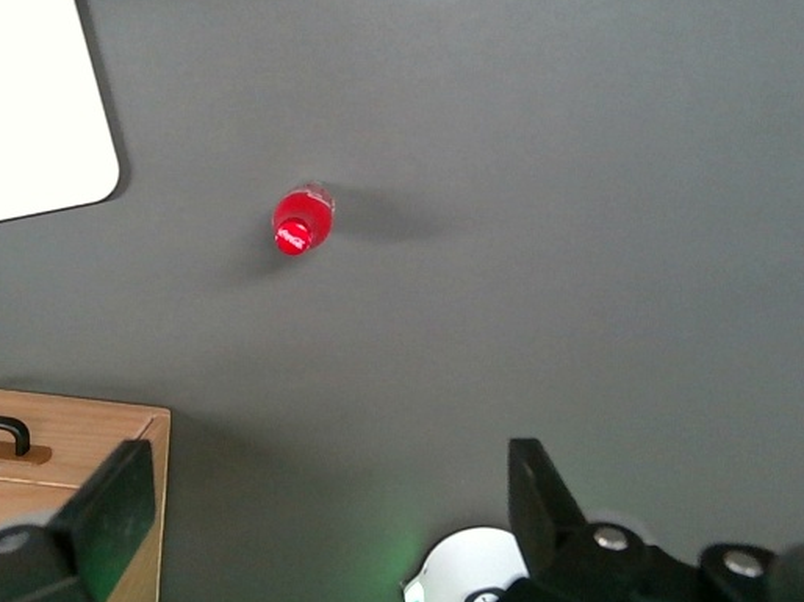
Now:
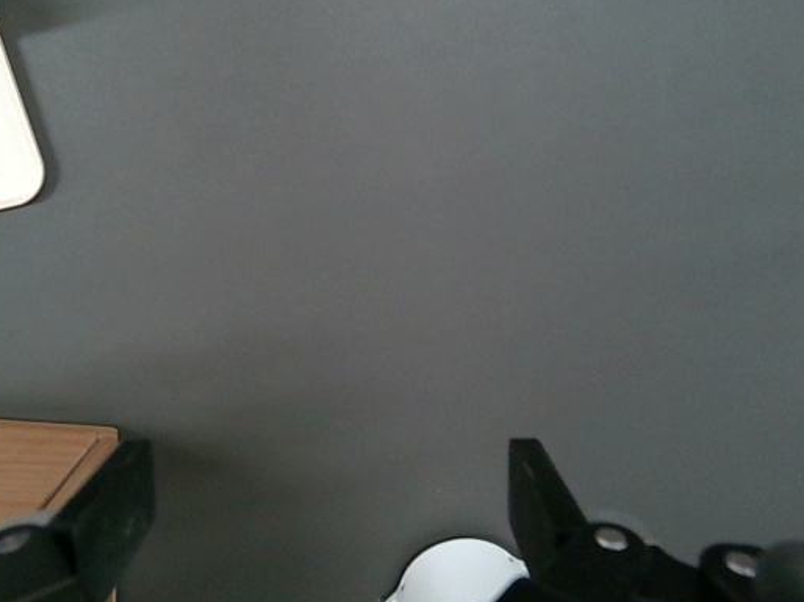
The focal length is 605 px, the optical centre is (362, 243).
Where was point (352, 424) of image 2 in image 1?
[385, 415]
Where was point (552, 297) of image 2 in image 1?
[575, 304]
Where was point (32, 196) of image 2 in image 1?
[107, 194]
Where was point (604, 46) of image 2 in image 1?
[629, 75]
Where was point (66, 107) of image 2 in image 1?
[142, 116]
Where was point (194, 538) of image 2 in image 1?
[235, 515]
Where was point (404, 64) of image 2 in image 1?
[446, 87]
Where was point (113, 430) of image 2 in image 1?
[166, 411]
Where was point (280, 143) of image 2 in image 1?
[331, 154]
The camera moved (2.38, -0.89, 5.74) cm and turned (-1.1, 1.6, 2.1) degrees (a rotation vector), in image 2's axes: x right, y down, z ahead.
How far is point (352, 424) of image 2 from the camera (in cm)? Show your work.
Same point in image 1: (385, 415)
Lens distortion: small
With the camera's turn undone = (385, 415) rotated by (1.1, -1.6, -2.1) degrees = (374, 402)
Parallax in x = 374 - 352 = 22 px
Pixels from centre = 374 - 362 = 12 px
Depth = (focal length * move right - pixels from centre * move ahead) / parallax = (605 * 2.38 - 12 * 5.74) / 22 = (1439.9 - 68.88) / 22 = 1371.02 / 22 = 62.3 cm
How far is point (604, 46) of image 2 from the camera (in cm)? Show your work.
Same point in image 1: (629, 75)
Lens distortion: small
With the camera's turn undone = (629, 75) rotated by (1.1, -1.6, -2.1) degrees = (604, 55)
Parallax in y = 55 - 46 = 9 px, too small to triangulate
Depth by eye: about 56.1 cm
